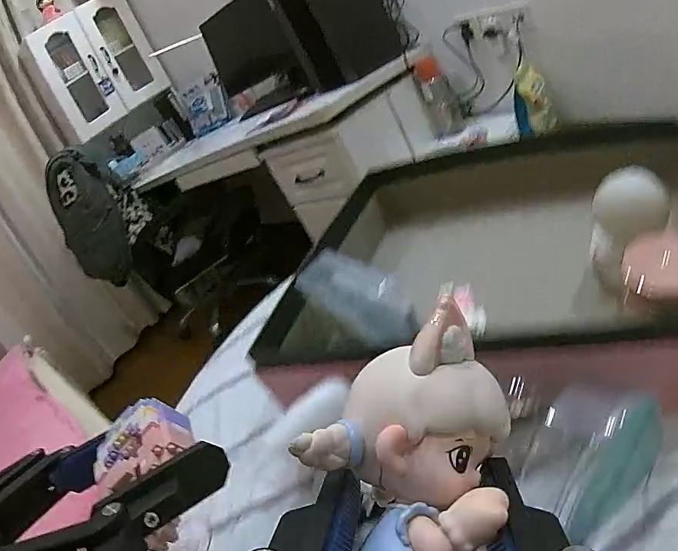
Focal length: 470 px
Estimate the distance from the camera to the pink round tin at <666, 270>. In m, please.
0.18

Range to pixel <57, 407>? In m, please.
0.94

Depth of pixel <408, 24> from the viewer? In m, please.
1.38

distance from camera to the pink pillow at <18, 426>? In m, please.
0.97

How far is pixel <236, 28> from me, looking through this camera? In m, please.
1.60

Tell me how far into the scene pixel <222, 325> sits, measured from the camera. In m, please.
2.09

